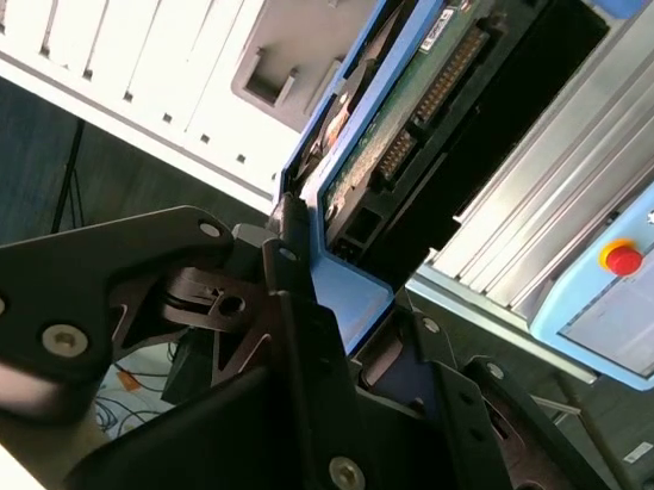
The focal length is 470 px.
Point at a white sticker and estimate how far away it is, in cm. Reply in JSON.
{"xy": [642, 447], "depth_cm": 189.1}
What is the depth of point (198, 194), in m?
1.337
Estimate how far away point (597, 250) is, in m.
0.471
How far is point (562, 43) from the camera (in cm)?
10.3
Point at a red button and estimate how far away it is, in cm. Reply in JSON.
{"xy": [624, 259], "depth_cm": 45.4}
